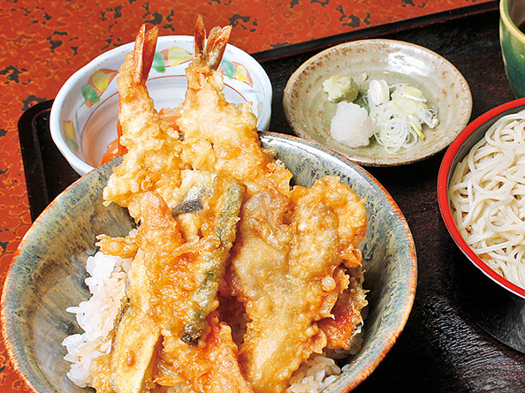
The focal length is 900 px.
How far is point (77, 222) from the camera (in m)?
0.375
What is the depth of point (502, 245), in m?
0.402
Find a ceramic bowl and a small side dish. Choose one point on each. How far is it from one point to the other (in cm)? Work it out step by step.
Ceramic bowl: at (164, 86), depth ≈ 48.1 cm
Small side dish: at (378, 101), depth ≈ 49.6 cm
Offset in the image plane ≈ 11.6 cm
Depth offset = 49.6 - 48.1 = 1.5 cm
Straight-line distance = sqrt(offset in the image plane^2 + depth offset^2) = sqrt(11.6^2 + 1.5^2) = 11.7 cm
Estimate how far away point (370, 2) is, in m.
0.621
